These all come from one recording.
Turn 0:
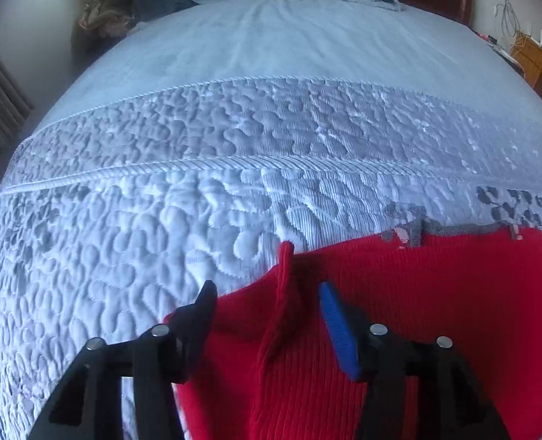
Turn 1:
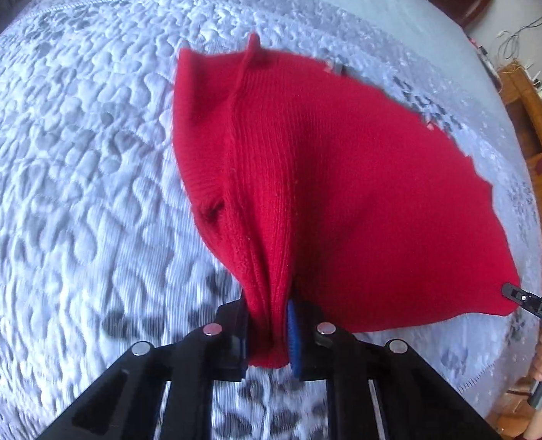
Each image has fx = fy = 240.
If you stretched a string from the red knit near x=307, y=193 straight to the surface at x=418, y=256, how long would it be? ~10.4 centimeters
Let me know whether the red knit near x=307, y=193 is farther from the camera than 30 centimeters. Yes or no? No.
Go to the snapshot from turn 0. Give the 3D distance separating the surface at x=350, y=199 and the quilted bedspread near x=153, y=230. I get 15.8 centimeters.
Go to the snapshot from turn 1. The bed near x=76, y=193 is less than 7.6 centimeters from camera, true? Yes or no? No.
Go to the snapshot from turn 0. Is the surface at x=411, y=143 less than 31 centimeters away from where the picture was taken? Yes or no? Yes.
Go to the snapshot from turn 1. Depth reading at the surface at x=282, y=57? I'd say 19.6 centimeters.
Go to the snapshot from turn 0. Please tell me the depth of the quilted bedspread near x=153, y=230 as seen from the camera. The camera is 16.8 centimeters from the quilted bedspread near x=153, y=230.
